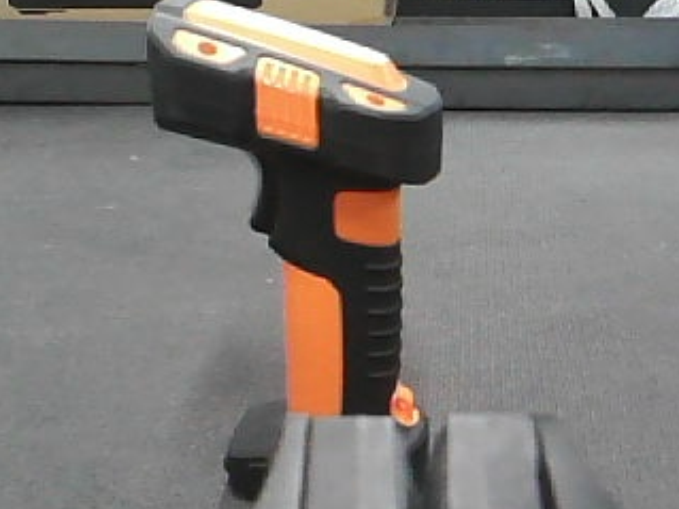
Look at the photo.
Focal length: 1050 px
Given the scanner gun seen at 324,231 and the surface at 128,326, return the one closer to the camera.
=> The scanner gun seen at 324,231.
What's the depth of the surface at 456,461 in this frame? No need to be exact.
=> Approx. 4 inches.
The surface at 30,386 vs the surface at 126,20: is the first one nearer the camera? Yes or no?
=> Yes.
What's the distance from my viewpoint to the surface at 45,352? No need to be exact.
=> Approx. 21 inches.
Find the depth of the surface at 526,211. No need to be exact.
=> Approx. 28 inches.
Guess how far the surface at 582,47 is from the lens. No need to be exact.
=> Approx. 37 inches.
